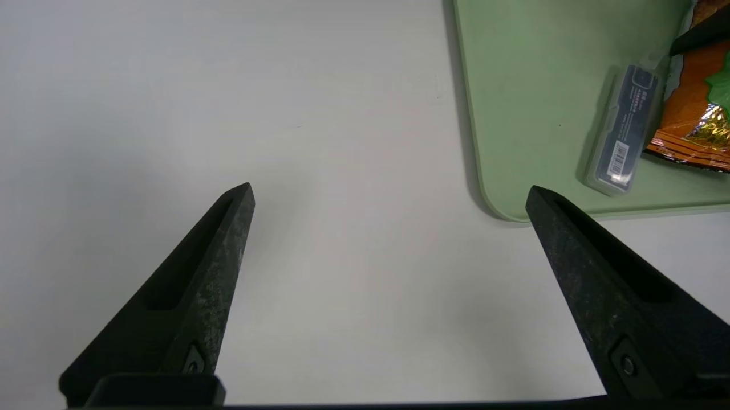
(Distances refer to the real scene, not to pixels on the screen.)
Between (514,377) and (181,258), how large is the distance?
283mm

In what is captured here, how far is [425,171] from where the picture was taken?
0.310m

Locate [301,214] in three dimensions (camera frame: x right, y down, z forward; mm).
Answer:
(-49, 6, 292)

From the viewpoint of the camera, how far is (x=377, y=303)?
0.936 feet

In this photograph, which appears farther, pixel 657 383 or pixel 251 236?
pixel 251 236

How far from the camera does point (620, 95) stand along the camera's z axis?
326 millimetres

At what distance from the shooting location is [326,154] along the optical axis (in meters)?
0.304

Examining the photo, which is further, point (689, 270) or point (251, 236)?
point (689, 270)

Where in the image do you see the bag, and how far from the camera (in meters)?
(692, 120), 0.304 meters

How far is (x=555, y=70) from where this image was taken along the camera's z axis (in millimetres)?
341

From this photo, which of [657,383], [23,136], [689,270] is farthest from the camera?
[689,270]

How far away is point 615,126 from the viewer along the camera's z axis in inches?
12.57

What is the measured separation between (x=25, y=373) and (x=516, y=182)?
0.392 m

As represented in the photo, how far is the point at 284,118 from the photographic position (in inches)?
12.04

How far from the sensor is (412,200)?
304 mm

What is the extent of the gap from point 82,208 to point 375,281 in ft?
0.750

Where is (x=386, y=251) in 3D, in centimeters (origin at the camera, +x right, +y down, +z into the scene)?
(1.7, 3.6, 29.4)

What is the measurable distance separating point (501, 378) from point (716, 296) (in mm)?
210

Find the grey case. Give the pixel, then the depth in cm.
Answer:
(624, 131), 31.9 cm
